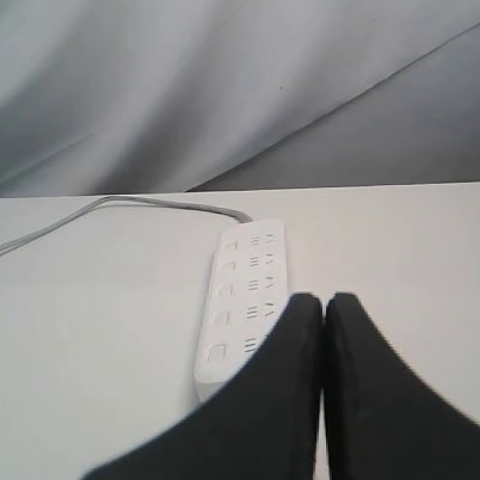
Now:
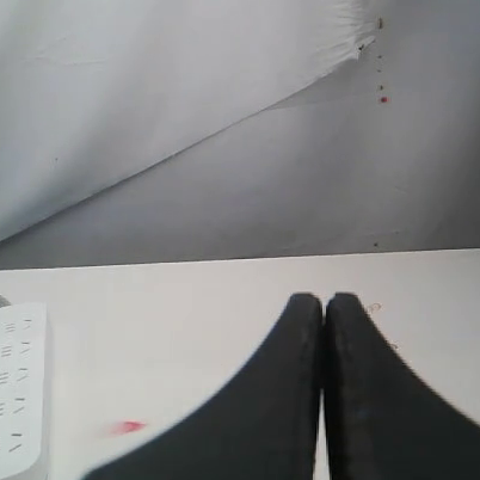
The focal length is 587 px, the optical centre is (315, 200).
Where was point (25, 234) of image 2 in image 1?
[256, 159]
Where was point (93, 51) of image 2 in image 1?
out of view
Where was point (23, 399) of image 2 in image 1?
[272, 304]
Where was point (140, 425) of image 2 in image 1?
hidden
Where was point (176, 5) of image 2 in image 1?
out of view
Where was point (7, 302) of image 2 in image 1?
[250, 218]
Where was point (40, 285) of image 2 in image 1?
[274, 205]
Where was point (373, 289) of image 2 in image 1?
out of view
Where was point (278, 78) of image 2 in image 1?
out of view
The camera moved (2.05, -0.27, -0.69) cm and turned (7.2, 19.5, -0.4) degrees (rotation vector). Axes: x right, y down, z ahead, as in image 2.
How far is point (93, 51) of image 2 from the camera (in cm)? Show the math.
In image 1: out of view, so can't triangulate
Depth ≈ 90.6 cm
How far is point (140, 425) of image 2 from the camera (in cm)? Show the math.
In image 1: hidden, so can't triangulate
Depth ≈ 45.3 cm
